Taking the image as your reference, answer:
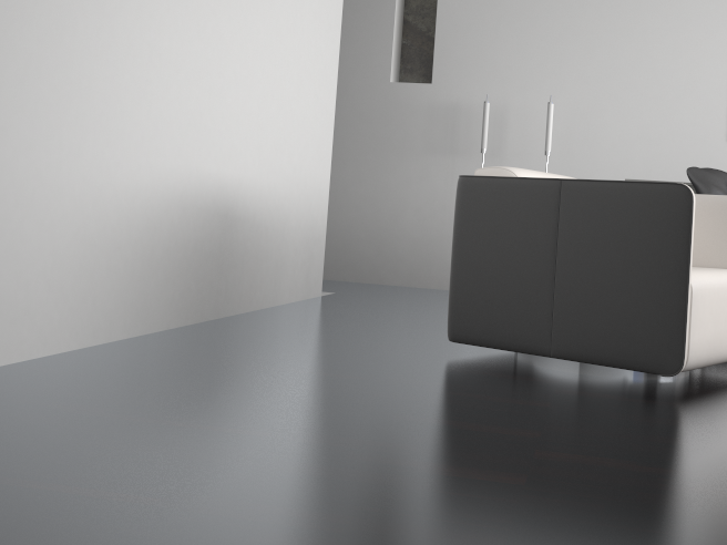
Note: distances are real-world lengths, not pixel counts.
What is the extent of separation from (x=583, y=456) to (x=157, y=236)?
6.56ft

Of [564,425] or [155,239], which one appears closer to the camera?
[564,425]

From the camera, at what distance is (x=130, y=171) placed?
3361 mm

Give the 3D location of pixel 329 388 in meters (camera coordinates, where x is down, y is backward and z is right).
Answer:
(0.32, -2.76, -0.09)

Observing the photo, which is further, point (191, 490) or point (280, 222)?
point (280, 222)

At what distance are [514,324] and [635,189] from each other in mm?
636

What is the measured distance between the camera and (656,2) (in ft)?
21.6

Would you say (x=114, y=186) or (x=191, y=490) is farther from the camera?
(x=114, y=186)

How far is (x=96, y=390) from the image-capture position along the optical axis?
2510 mm

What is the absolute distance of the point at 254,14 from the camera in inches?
171

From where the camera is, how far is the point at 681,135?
6585 millimetres

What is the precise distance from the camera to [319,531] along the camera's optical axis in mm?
1532

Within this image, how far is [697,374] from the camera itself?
11.5ft

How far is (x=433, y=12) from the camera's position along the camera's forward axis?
725cm

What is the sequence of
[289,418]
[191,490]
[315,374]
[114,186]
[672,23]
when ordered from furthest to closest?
1. [672,23]
2. [114,186]
3. [315,374]
4. [289,418]
5. [191,490]

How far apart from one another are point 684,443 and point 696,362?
0.89 meters

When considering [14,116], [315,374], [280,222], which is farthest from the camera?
[280,222]

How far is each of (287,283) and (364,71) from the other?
99.4 inches

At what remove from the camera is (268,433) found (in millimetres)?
2158

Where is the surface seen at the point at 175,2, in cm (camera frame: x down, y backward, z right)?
(-100, -356, -70)

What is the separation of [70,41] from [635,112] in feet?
15.3

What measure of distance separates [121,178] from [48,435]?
4.78 feet

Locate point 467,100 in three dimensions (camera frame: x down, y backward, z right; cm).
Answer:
(-124, -693, 75)
